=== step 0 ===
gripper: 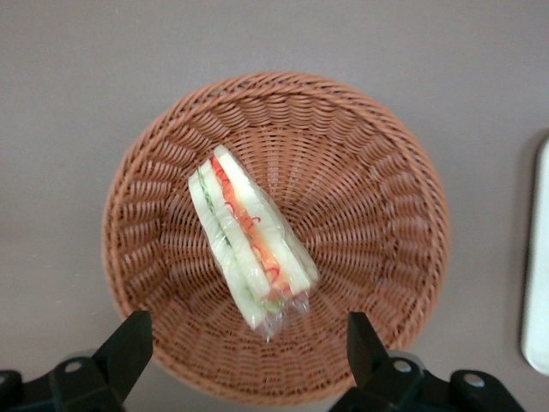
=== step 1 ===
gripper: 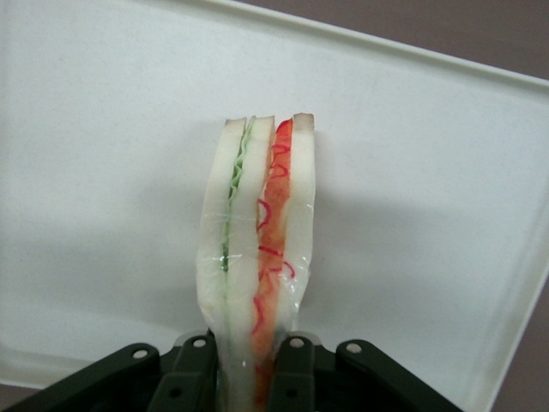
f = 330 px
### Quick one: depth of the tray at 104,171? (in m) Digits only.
0.208

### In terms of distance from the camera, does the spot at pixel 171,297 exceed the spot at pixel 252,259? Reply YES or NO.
YES

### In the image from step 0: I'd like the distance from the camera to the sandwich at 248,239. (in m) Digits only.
0.228

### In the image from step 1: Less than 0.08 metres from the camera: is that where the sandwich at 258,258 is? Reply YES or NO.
NO

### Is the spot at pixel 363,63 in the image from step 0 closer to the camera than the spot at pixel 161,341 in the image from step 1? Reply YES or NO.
NO

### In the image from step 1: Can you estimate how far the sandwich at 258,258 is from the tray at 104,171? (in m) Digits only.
0.135

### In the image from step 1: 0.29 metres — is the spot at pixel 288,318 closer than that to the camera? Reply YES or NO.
YES

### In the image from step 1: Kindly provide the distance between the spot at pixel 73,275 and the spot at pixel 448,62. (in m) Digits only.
0.277

